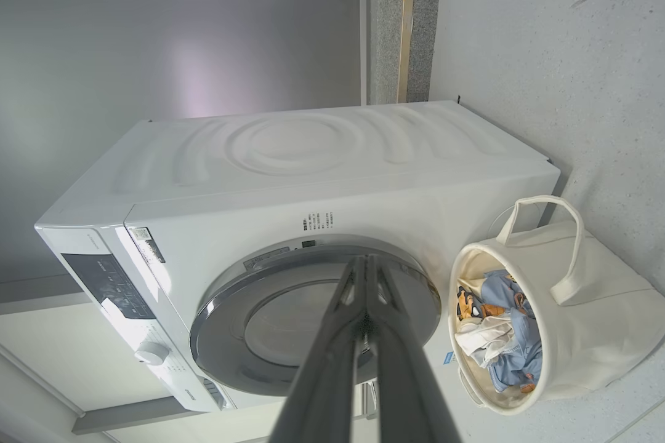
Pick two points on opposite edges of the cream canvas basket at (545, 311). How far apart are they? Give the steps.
Real size ≈ 33.8 cm
Opposite edges: (467, 390), (607, 249)
Apparent size = √((607 - 467)² + (390 - 249)²) = 199 px
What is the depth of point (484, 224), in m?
0.569
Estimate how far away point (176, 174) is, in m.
0.494
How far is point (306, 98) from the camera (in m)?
1.258
